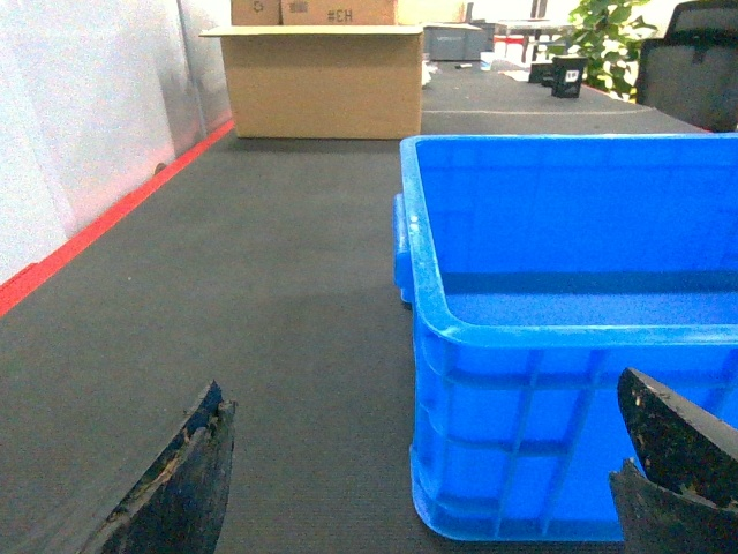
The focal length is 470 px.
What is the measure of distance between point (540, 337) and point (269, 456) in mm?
233

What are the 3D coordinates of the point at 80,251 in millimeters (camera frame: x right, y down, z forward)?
(-425, -53, 656)

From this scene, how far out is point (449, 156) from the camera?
472 millimetres

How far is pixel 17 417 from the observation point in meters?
0.38

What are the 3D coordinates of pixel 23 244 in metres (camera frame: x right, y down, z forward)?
(-0.512, -0.063, 0.664)

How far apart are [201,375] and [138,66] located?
0.75 meters

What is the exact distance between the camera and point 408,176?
376mm

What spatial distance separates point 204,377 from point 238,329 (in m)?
0.07

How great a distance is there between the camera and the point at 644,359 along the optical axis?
206 mm

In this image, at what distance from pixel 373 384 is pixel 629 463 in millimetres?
324

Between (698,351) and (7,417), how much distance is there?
49.0cm

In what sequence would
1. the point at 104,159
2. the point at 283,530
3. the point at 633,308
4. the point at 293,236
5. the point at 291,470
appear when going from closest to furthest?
the point at 283,530
the point at 291,470
the point at 633,308
the point at 293,236
the point at 104,159

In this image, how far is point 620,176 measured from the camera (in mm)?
482

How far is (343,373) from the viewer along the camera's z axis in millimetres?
422

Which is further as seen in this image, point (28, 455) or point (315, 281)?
point (315, 281)

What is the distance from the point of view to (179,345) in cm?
46.2

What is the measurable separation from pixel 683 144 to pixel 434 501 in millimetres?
425

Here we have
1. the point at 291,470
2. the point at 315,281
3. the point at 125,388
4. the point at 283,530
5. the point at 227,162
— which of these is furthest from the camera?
the point at 227,162

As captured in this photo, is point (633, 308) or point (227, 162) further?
point (227, 162)

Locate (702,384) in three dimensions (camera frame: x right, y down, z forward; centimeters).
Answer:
(14.9, 4.5, 21.4)

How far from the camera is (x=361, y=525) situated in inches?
11.81

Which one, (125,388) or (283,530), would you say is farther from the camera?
(125,388)

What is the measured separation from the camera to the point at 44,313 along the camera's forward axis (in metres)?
0.52
